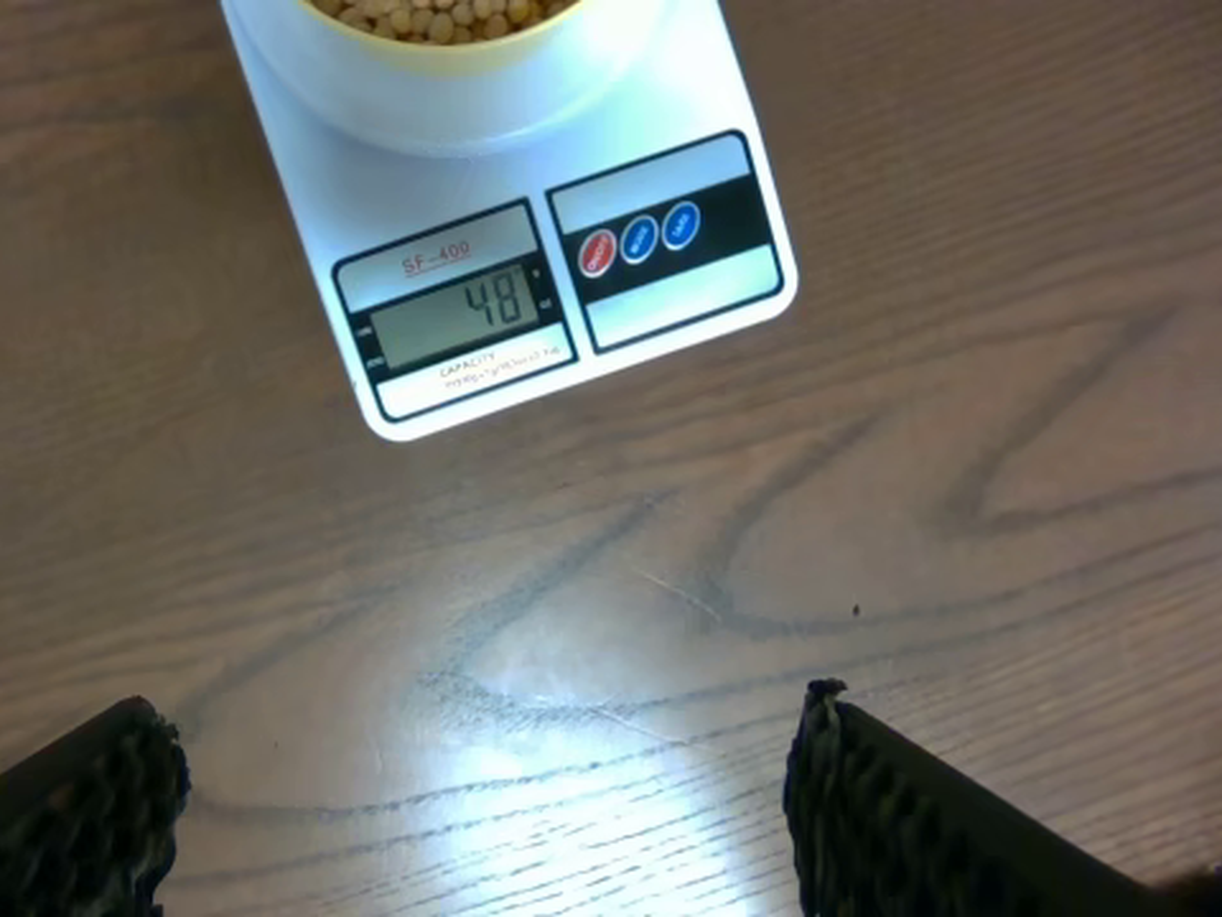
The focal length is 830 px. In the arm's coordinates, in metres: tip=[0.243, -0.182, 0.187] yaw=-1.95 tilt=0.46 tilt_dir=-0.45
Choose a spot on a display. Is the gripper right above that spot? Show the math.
Display: at (472, 309)
Spot straight below the gripper: (468, 556)
Error right in the image ≈ 0.001 m
Error up in the image ≈ 0.082 m
Image right, in the arm's axes = (cos(yaw), sin(yaw)) = (cos(-1.95), sin(-1.95)) = (-0.370, -0.929)
Image up, in the arm's axes = (-sin(yaw), cos(yaw)) = (0.929, -0.370)
Move = error right × image right + error up × image up = 0.001 × (-0.370, -0.929) + 0.082 × (0.929, -0.370) = (0.076, -0.031) m
Goal = tip + move = (0.243, -0.182) + (0.076, -0.031) = (0.319, -0.213) m
Distance to move = √(0.076² + (-0.031)²) = 0.082 m
Lined up (within 0.02 m)? 0.082 ≥ 0.02, so no
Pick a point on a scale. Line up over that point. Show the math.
Scale: at (528, 266)
Spot straight below the gripper: (468, 556)
Error right in the image ≈ 0.019 m
Error up in the image ≈ 0.097 m
Image right, in the arm's axes = (cos(yaw), sin(yaw)) = (cos(-1.95), sin(-1.95)) = (-0.370, -0.929)
Image up, in the arm's axes = (-sin(yaw), cos(yaw)) = (0.929, -0.370)
Move = error right × image right + error up × image up = 0.019 × (-0.370, -0.929) + 0.097 × (0.929, -0.370) = (0.083, -0.054) m
Goal = tip + move = (0.243, -0.182) + (0.083, -0.054) = (0.326, -0.236) m
Distance to move = √(0.083² + (-0.054)²) = 0.099 m
Lined up before moving (within 0.02 m)? 0.099 ≥ 0.02, so no
